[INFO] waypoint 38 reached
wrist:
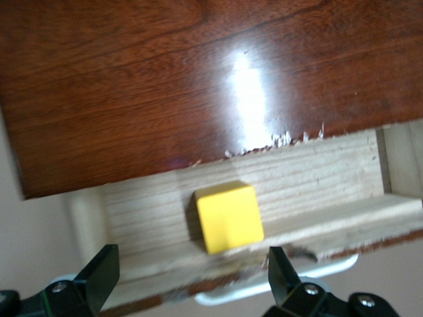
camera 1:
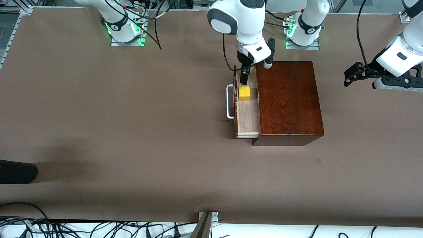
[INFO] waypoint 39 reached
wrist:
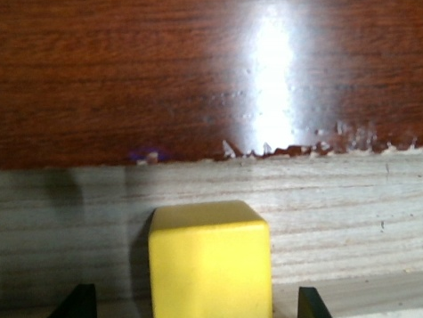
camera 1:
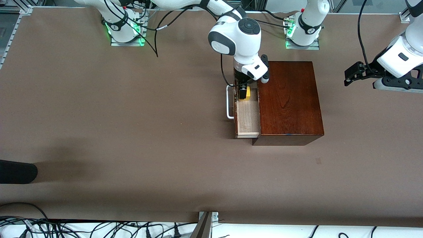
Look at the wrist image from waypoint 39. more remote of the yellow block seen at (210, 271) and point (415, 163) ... Point (415, 163)
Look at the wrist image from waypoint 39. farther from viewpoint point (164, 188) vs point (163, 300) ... Point (164, 188)
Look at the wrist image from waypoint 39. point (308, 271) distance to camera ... 7.6 inches
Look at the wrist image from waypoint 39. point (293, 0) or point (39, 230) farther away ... Point (39, 230)
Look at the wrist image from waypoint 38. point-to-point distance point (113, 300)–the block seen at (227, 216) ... 4.3 inches
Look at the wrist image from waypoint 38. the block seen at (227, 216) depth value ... 8.5 inches
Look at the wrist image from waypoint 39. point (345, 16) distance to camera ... 3.9 inches
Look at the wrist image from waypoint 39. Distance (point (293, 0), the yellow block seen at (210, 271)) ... 4.1 inches
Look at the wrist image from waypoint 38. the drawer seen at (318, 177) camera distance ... 10.7 inches
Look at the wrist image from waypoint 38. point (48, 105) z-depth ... 6.4 inches
